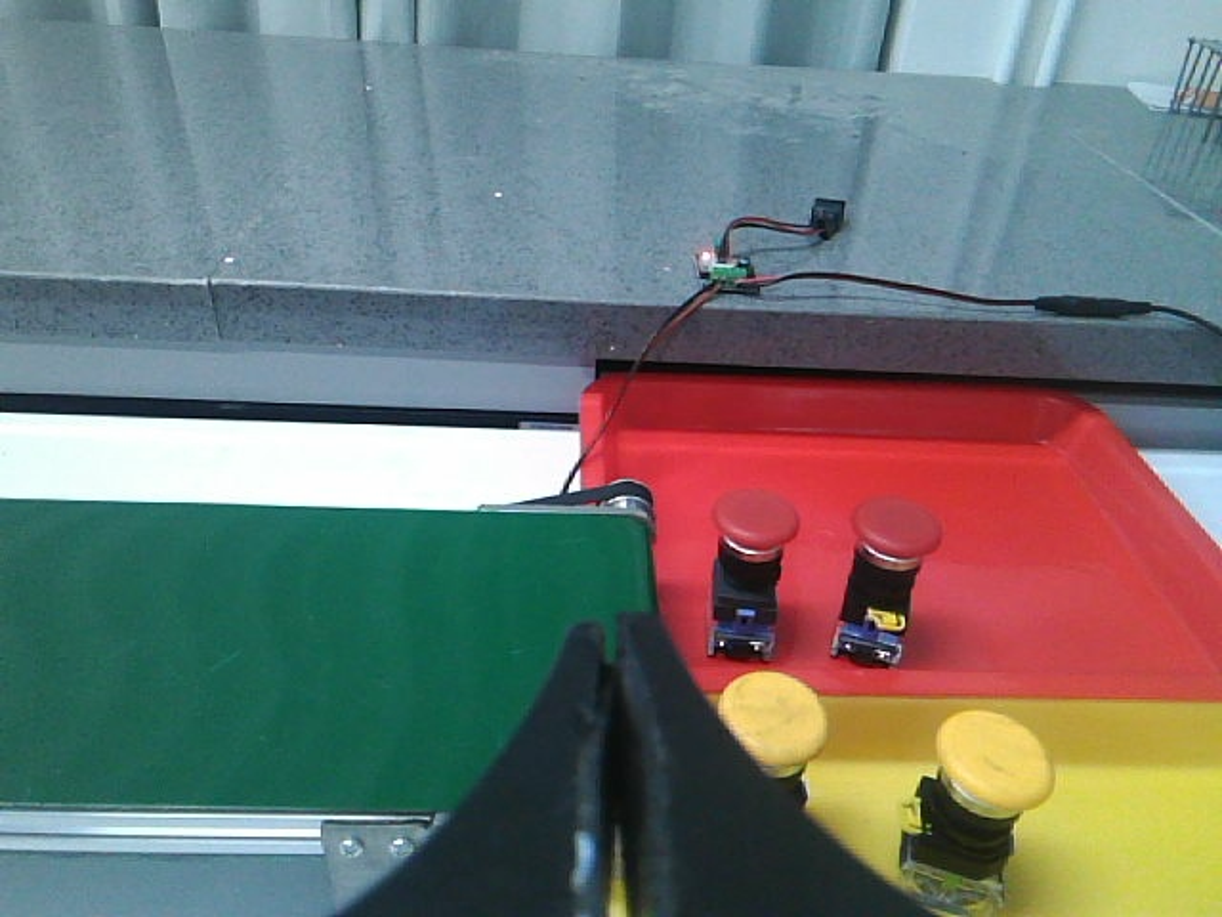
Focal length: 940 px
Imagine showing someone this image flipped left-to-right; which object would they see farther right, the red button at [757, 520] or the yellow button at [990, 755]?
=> the red button
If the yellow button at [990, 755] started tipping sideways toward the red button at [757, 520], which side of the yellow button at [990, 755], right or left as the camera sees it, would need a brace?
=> left
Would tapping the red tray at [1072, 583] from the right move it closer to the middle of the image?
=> yes
